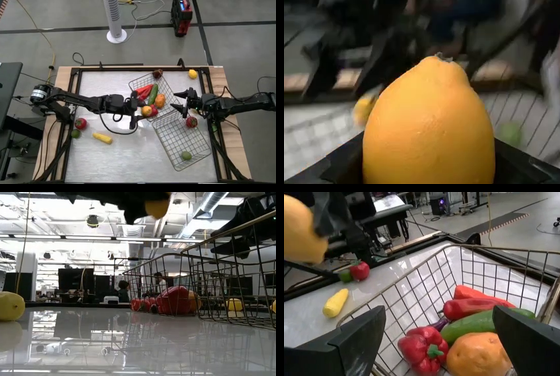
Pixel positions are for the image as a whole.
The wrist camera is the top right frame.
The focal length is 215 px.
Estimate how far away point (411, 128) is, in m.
0.072
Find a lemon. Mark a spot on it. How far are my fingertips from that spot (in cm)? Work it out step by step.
Where the fingertips would meet: at (422, 141), depth ~ 11.0 cm
Lemon: at (429, 144), depth ~ 7.0 cm
Forward = object depth - fingertip depth = 7.0 - 11.0 = -4.0 cm
Right of the fingertips ~ -0.1 cm
Down from the fingertips ~ -0.6 cm
Distance = sqrt(forward**2 + right**2 + down**2) = sqrt((-4.0)**2 + (-0.1)**2 + (-0.6)**2) = 4.0 cm
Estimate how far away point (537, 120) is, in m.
0.463
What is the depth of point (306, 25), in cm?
397.0
